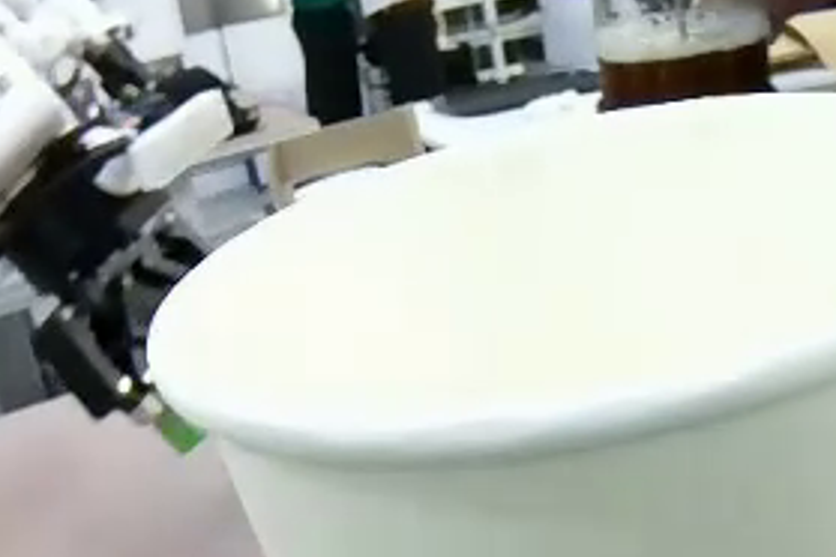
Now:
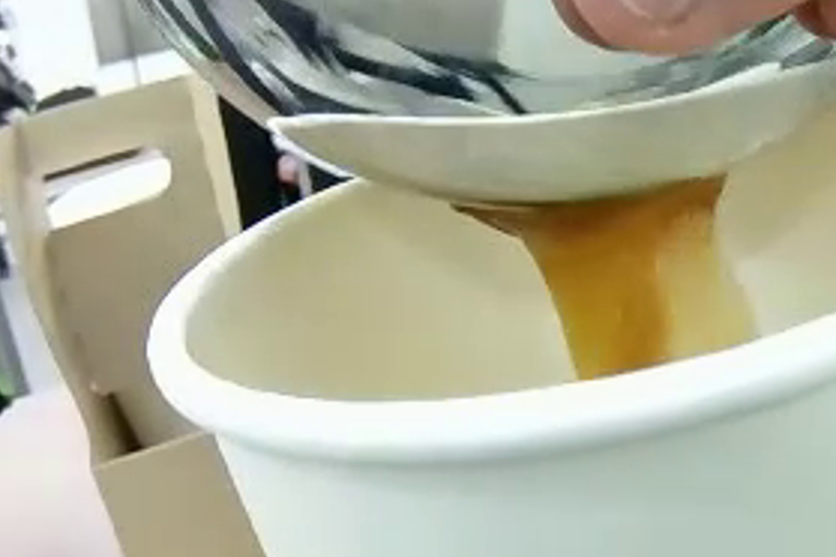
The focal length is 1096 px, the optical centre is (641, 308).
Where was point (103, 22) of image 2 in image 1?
out of view
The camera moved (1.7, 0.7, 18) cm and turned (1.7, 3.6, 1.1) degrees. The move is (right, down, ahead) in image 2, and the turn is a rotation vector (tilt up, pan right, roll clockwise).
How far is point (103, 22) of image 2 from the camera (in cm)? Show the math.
In image 1: out of view, so can't triangulate
Depth by eye ≈ 549.6 cm
